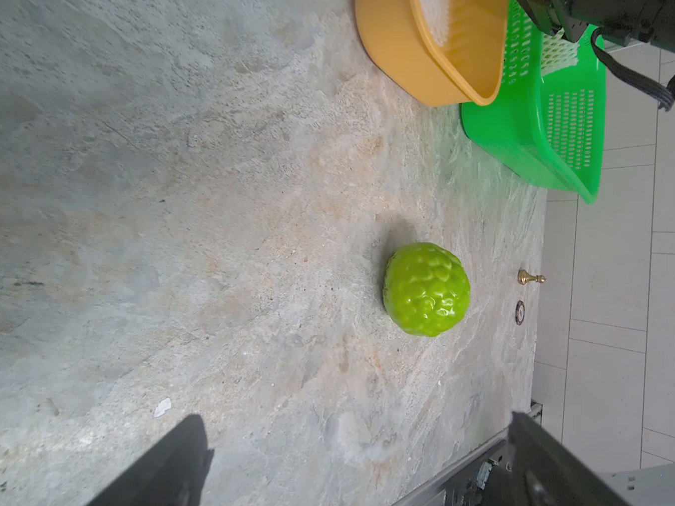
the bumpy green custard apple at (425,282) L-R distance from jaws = right by 2.0in
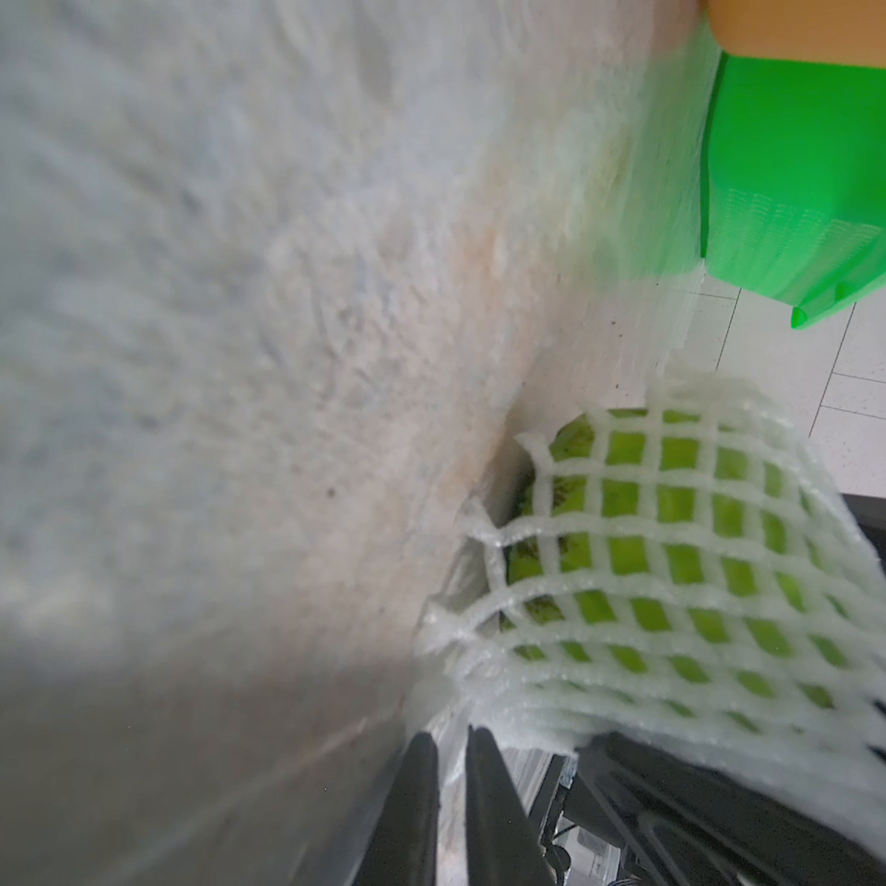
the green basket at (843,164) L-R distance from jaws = right by 6.2in
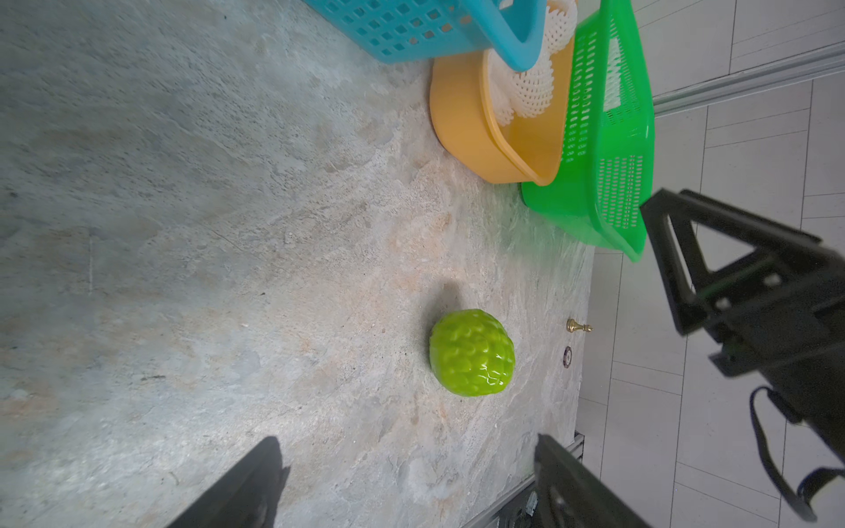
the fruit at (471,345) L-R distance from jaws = right by 1.9in
